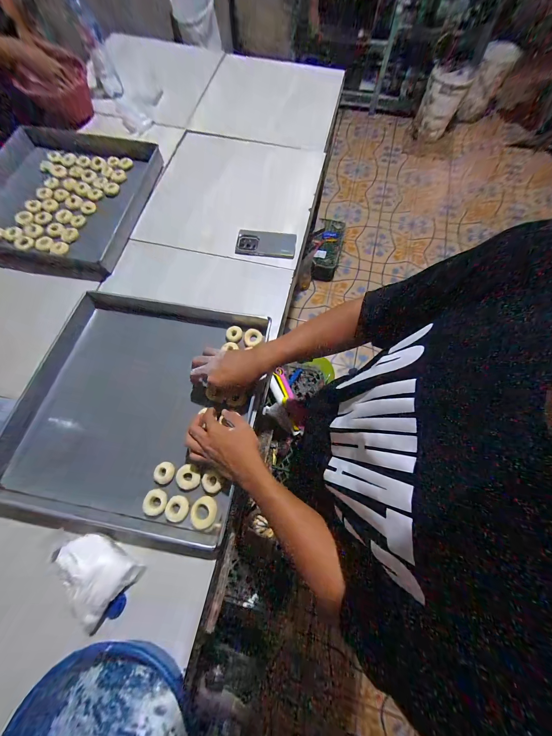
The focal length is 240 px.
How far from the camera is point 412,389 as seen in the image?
246mm

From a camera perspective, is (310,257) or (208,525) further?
(310,257)

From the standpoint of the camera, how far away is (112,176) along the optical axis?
0.754 meters

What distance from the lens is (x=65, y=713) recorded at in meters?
0.372

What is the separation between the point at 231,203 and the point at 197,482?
133.3 cm

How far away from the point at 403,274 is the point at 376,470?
6.482 feet

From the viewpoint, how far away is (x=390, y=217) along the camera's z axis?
6.778 feet

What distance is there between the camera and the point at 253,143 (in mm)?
890

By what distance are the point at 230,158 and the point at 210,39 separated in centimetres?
142.4

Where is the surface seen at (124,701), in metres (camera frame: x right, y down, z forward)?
(-0.239, 0.528, 0.379)

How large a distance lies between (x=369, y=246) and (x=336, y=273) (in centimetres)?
44.6

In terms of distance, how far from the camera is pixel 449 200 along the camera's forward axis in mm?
2043

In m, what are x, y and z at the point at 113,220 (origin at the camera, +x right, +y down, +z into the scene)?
(-0.500, -0.455, 0.738)

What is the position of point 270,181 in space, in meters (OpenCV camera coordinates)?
(-0.024, -0.854, 1.097)

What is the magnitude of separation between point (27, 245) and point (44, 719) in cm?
99.3

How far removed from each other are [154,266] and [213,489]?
59.2 cm

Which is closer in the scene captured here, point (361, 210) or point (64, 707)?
point (64, 707)

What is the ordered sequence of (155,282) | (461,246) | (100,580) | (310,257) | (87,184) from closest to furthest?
(100,580), (155,282), (87,184), (310,257), (461,246)

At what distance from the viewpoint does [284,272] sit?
667 mm

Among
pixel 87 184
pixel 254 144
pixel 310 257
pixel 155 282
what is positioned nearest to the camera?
pixel 155 282

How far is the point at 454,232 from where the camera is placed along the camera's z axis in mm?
1977

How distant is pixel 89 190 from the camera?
748 millimetres

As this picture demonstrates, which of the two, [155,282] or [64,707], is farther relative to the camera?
[155,282]
